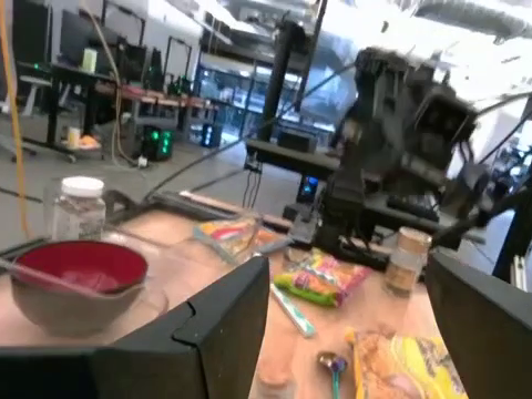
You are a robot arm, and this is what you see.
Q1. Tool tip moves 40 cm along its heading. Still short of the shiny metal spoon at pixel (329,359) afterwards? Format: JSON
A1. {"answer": false}

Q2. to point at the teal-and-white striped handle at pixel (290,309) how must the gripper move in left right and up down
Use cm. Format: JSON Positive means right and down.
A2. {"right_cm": -4.0, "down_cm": 24.2}

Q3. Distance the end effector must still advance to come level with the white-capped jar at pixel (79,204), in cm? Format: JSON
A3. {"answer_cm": 30.6}

